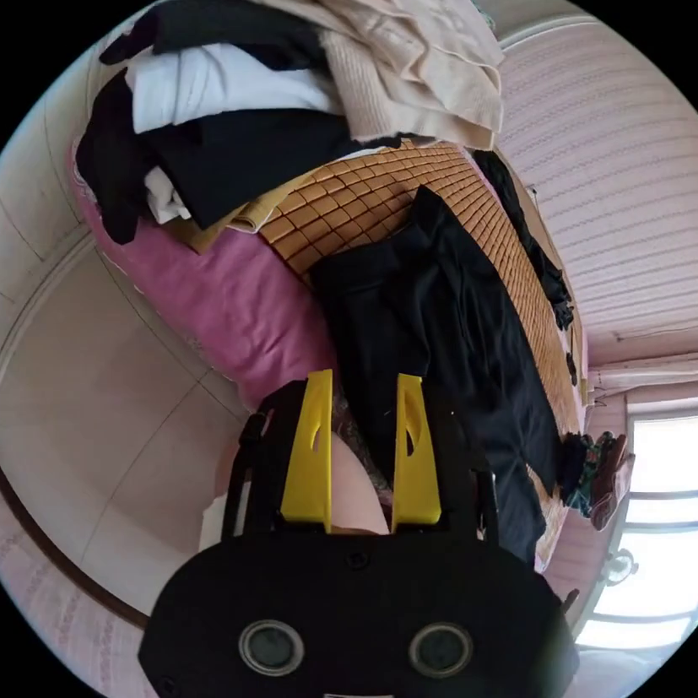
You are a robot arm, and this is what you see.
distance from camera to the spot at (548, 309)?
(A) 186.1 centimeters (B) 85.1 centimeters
B
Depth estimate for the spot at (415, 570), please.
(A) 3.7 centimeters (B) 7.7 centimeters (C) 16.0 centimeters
A
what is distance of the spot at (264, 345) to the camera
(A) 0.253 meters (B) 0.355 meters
A
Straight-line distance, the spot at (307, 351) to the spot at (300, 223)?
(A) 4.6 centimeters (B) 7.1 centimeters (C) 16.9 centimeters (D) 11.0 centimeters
C
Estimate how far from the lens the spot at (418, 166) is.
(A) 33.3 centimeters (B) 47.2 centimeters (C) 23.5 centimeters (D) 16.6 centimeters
B
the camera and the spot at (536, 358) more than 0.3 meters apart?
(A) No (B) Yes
B
